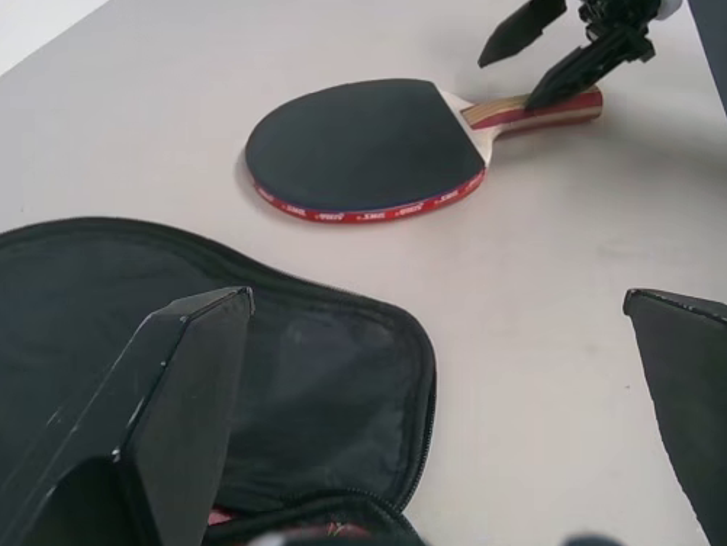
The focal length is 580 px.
Between the surface at x=304, y=193 and the surface at x=452, y=346, how far is it in cm? Answer in JSON.
=> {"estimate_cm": 14}
Pick the farther one: the surface at x=304, y=193 or the surface at x=452, y=346. Answer in JSON.
=> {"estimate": "surface at x=304, y=193"}
How much extra depth does the surface at x=526, y=311 have over the surface at x=186, y=339 in cm? Answer in JSON.
=> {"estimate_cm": 21}
